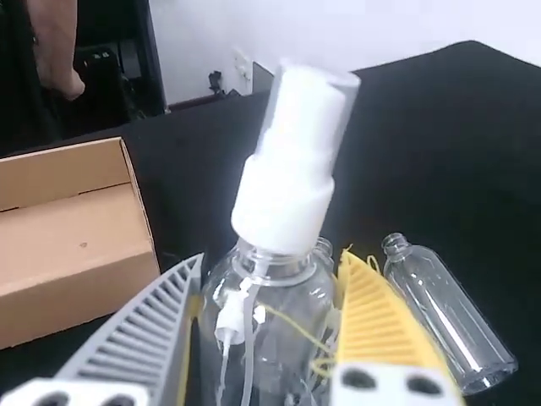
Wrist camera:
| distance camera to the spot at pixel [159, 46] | 174.7 centimeters. |
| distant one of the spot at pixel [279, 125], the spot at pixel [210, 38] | The spot at pixel [210, 38]. |
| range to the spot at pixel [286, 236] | 9.9 centimeters. |
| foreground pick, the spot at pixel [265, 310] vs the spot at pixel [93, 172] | The spot at pixel [265, 310]. |
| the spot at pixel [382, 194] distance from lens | 39.7 centimeters. |
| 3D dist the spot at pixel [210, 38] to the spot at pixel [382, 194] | 162.7 centimeters. |
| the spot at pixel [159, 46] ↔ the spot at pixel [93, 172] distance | 151.2 centimeters. |
